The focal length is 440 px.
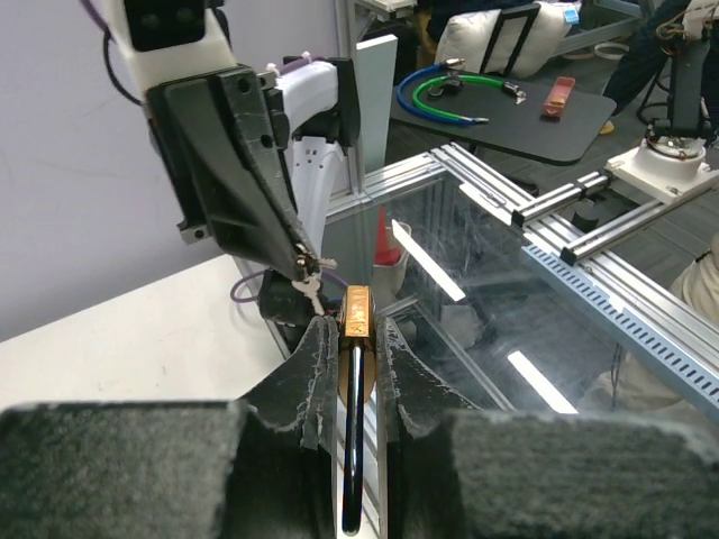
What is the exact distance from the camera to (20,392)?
65.5 centimetres

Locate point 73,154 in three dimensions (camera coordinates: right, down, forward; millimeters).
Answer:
(-424, -177, 644)

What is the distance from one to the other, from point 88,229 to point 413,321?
0.562m

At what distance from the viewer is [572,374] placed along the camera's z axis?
0.658 m

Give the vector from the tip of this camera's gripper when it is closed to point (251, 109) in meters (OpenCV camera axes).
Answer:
(-0.061, -0.110, 0.097)

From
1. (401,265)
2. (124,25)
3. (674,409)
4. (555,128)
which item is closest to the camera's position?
(124,25)

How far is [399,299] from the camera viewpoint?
2.485 feet

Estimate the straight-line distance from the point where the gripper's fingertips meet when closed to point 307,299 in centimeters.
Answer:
42.9

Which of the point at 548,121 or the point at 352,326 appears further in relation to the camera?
the point at 548,121

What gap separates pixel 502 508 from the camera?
0.035 m

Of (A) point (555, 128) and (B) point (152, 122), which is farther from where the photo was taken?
(A) point (555, 128)

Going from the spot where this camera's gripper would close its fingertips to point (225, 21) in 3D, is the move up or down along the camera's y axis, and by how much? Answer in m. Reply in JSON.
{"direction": "up", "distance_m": 0.205}

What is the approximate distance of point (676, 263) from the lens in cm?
182.8

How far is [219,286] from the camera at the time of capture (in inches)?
30.63

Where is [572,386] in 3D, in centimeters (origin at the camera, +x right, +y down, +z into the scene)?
(31.4, 16.7, 64.7)

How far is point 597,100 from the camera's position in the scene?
116.7 cm

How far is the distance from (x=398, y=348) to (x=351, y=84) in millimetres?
544

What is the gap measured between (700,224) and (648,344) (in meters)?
1.774

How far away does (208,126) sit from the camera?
0.237 meters

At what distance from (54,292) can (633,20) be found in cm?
367.1

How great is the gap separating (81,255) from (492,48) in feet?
4.883

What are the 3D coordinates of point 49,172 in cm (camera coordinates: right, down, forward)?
(-45.9, -15.0, 64.4)

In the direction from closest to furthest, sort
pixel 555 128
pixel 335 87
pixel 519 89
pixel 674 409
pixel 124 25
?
pixel 124 25 → pixel 335 87 → pixel 674 409 → pixel 555 128 → pixel 519 89

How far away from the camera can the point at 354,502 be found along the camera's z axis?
0.093m

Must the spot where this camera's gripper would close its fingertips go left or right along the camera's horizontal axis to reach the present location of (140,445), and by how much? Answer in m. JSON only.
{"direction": "left", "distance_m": 0.016}

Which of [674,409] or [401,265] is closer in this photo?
[674,409]

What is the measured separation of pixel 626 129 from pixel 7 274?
116.51 inches
